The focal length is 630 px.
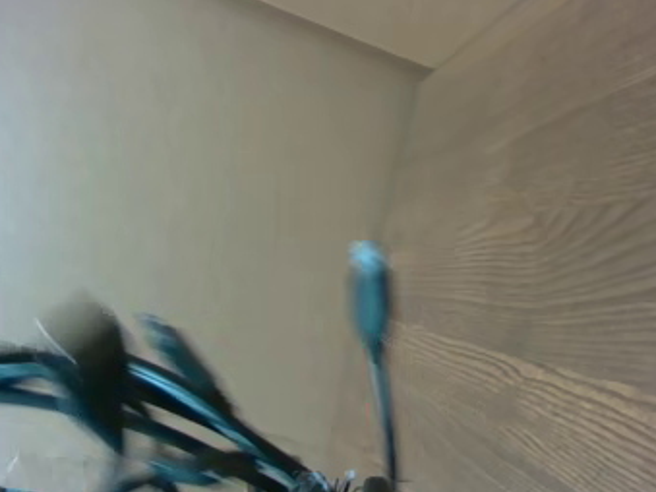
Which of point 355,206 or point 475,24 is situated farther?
point 355,206

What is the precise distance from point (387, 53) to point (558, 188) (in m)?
0.591

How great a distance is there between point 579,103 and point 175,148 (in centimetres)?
63.6

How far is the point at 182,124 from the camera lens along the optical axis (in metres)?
0.974

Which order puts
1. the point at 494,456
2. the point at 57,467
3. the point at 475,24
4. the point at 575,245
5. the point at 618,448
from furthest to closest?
the point at 57,467 > the point at 475,24 > the point at 494,456 > the point at 575,245 > the point at 618,448

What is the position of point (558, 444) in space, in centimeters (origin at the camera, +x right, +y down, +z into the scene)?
(15.8, 13.6, 41.7)

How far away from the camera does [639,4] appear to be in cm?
46.4

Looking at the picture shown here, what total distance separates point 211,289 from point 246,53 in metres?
0.369

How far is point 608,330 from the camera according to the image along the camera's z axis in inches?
15.64

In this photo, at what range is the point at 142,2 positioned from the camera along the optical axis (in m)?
0.971

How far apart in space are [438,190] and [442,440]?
12.78 inches

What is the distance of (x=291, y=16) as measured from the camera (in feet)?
3.302

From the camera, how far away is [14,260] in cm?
92.3

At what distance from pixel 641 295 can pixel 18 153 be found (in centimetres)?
86.3

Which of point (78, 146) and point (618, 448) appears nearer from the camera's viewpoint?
point (618, 448)

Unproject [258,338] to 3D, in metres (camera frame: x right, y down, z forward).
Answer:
(-0.107, 0.144, 0.981)

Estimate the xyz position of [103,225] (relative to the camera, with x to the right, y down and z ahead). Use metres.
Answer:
(-0.331, -0.029, 0.948)

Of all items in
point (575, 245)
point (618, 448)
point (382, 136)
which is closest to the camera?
point (618, 448)

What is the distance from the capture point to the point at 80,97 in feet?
3.120

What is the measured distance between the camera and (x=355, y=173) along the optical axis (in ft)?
3.347

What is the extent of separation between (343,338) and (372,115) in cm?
36.2

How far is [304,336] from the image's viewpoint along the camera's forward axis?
99.4 centimetres

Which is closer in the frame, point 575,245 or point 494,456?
point 575,245
